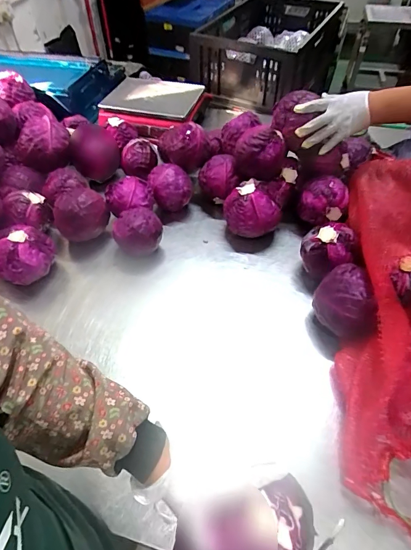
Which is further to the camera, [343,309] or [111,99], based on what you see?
[111,99]

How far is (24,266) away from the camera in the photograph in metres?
0.739

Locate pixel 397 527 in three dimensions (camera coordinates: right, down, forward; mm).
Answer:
(272, 357, 507)

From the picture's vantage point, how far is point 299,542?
39.8 centimetres

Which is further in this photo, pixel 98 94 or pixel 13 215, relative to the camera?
pixel 98 94

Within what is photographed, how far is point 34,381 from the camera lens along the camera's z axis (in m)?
0.357

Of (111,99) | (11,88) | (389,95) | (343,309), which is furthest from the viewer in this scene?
(111,99)

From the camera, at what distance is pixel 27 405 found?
358 millimetres

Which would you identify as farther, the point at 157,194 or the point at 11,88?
the point at 11,88

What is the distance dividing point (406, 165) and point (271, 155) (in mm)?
323

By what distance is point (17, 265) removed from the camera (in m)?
0.734

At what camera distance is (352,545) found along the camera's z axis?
497mm

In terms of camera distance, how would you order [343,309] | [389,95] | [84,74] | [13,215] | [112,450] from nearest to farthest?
[112,450] → [343,309] → [389,95] → [13,215] → [84,74]

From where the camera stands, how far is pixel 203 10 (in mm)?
2213

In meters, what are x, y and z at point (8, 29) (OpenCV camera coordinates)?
(-0.879, -1.094, 1.575)

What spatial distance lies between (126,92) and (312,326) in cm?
97.7

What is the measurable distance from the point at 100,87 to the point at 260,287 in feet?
3.344

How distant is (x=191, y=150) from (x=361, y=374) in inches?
24.79

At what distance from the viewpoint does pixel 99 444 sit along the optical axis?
1.188ft

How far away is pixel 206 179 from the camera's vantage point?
0.912 m

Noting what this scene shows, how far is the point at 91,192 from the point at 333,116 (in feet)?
1.902

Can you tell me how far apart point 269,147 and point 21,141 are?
63.6 centimetres

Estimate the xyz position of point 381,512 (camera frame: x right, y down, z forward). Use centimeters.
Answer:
(25.1, 33.8, 50.9)
